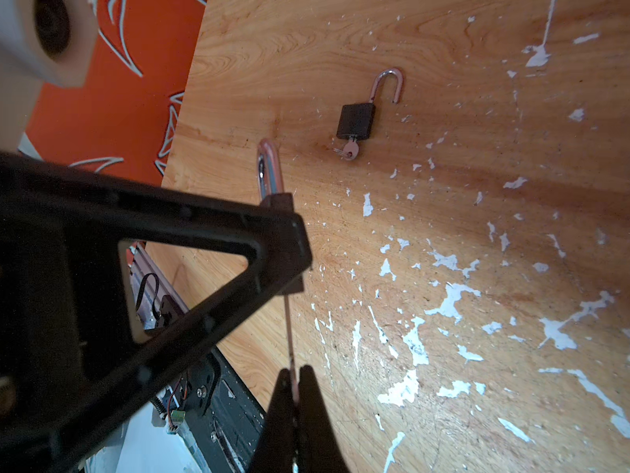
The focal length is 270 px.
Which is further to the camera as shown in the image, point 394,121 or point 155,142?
point 155,142

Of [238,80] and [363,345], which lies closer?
[363,345]

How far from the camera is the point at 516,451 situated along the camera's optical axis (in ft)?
0.541

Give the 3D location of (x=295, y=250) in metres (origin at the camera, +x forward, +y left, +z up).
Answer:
(0.073, 0.006, -0.004)

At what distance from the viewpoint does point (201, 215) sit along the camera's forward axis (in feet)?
0.215

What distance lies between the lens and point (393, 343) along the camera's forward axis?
0.214m

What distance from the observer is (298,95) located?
1.017 ft

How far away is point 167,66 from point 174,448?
2.145ft

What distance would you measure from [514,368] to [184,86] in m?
0.690

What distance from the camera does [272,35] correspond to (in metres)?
0.354

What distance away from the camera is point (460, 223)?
194 millimetres

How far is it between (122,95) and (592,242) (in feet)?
2.234

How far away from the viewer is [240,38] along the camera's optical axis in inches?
15.93

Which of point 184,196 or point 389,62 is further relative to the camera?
point 389,62

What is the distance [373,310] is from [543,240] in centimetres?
11.9

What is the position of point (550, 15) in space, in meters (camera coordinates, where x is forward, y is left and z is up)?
(0.175, -0.148, 0.131)

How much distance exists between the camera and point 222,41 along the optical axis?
1.442 feet
